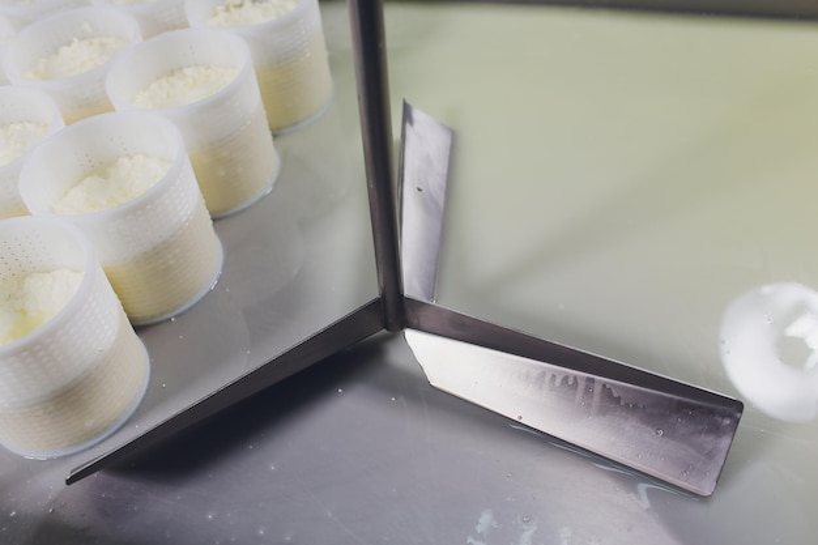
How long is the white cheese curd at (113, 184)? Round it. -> 9 cm
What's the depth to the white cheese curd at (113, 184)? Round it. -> 74 cm
